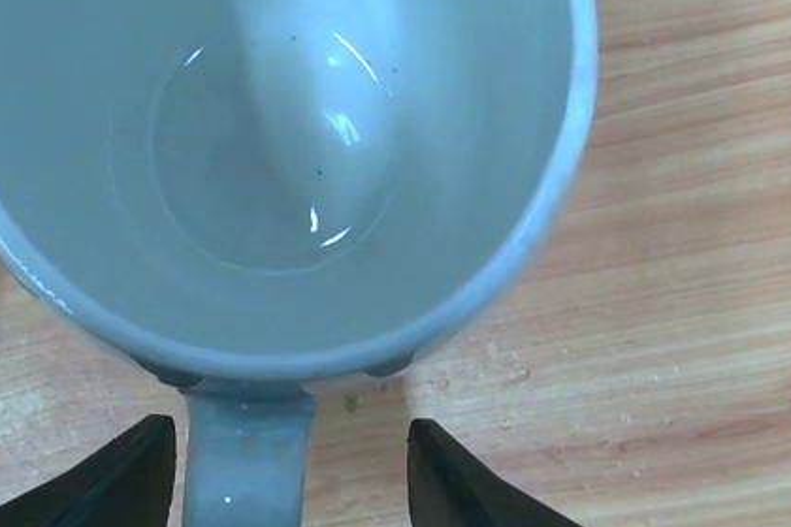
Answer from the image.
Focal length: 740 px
Input: Which direction must the white cup be moved, horizontally, to be centred in the photograph?
(A) left (B) right
Output: (B) right
Input: If the gripper were moved 0.1 metres forward, would its fingertips stop short of the white cup?
(A) No (B) Yes
Output: (A) No
